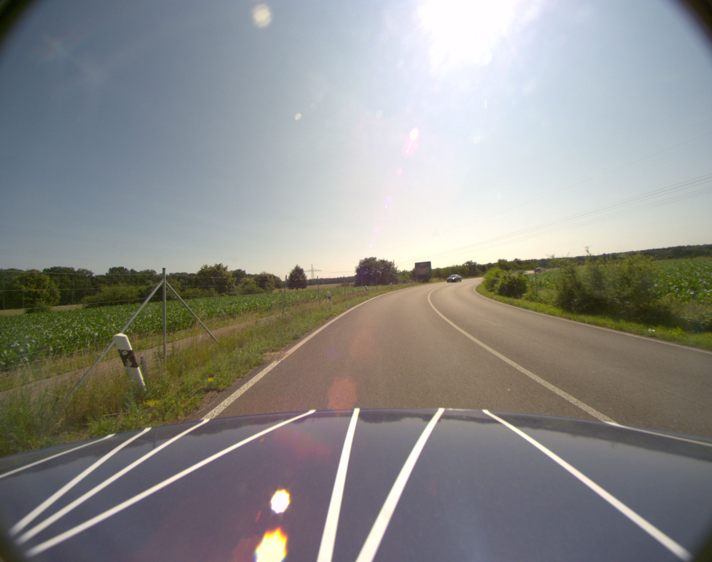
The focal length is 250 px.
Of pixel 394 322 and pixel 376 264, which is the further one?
pixel 376 264

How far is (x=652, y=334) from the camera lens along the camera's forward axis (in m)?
7.01

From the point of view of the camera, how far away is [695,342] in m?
5.96

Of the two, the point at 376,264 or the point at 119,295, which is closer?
the point at 119,295

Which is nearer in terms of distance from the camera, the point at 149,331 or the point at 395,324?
the point at 395,324

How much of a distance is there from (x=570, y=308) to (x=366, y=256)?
218 feet

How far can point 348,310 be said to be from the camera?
13.5 meters

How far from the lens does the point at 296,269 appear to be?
6375 centimetres

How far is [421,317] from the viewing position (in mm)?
10600

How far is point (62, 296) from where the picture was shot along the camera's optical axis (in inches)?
1783

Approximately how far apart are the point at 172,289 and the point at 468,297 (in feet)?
163

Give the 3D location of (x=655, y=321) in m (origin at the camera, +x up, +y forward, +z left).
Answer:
(-1.14, 7.64, -9.11)

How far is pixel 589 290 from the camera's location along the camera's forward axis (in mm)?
10065

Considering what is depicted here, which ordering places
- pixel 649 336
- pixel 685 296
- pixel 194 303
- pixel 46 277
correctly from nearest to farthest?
pixel 649 336 < pixel 685 296 < pixel 194 303 < pixel 46 277

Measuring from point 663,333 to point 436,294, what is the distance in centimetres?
1689

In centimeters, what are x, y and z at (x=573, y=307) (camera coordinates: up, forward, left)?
(-102, 1090, -941)

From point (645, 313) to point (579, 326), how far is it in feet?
5.73

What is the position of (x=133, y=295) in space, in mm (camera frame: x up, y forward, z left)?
(-1935, 39771, 35625)

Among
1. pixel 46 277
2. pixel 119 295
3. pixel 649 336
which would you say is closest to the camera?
pixel 649 336

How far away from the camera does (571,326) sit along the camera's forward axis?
8488 mm

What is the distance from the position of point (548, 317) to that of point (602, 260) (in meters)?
2.96

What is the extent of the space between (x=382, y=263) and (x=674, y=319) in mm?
70246

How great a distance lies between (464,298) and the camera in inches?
746
